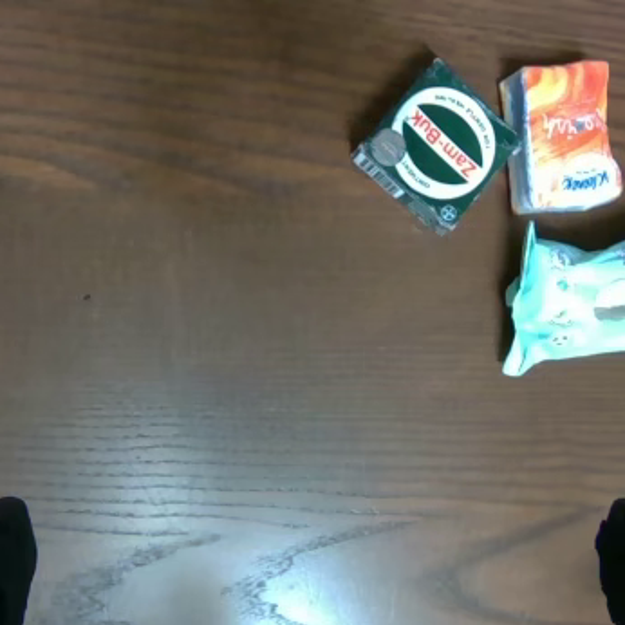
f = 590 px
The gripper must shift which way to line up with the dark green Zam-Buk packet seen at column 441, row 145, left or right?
Right.
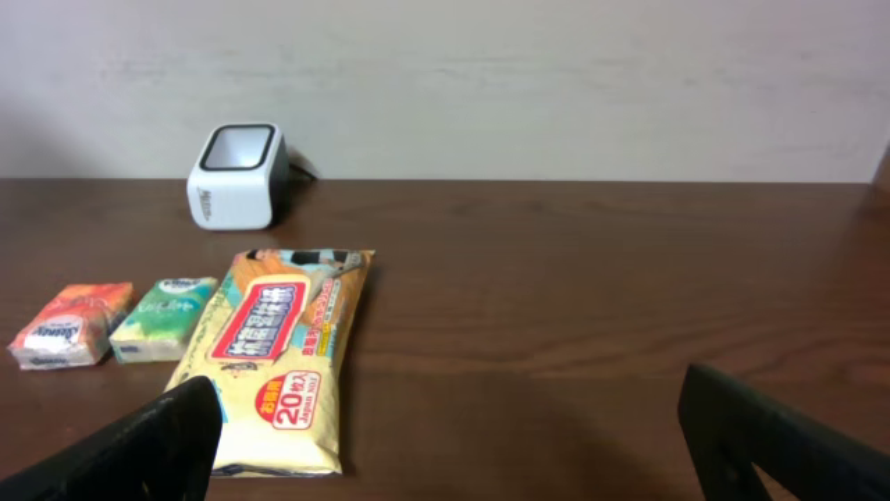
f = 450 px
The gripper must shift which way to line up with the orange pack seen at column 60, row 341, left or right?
Left.
